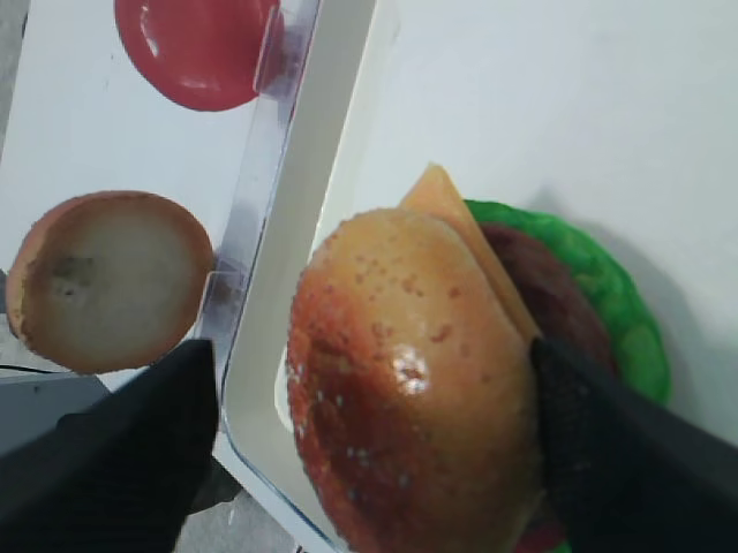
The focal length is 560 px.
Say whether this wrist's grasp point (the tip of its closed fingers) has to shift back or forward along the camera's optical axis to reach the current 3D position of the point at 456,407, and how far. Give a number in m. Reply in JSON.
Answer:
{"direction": "back", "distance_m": 0.021}

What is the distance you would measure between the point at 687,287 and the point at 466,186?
3.38 inches

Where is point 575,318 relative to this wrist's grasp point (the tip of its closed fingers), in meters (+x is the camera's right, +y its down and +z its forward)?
(0.052, -0.010, 0.020)

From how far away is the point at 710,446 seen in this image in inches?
3.03

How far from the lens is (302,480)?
0.25m

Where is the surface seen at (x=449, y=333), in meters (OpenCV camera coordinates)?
(0.014, 0.014, 0.105)

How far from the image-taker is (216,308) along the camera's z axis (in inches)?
12.52

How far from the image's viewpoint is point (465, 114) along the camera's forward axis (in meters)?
0.22

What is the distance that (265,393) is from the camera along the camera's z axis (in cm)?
28.7

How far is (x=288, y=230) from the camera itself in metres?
0.27

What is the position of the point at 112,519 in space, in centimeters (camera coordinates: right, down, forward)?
(-3.5, 3.5, 7.7)

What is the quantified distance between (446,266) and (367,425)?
0.04 metres

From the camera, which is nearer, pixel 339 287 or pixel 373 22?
pixel 339 287

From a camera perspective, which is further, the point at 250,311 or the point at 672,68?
the point at 250,311

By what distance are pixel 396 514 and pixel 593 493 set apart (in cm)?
3.6

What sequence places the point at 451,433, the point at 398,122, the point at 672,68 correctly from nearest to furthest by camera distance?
the point at 451,433 < the point at 672,68 < the point at 398,122

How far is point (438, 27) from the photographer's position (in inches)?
9.25

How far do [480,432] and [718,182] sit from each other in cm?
11.6

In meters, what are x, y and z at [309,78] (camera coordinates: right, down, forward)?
(-0.028, -0.081, 0.253)

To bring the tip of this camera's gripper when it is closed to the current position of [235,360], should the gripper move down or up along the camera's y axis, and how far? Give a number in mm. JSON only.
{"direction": "down", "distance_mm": 25}

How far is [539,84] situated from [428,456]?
0.493ft

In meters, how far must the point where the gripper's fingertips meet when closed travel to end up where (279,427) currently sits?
0.17

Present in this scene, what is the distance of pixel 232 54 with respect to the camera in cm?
26.8

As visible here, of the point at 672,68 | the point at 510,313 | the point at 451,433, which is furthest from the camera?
the point at 672,68

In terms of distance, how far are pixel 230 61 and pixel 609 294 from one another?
0.20 meters

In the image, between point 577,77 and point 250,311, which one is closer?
point 577,77

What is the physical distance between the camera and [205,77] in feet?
0.87
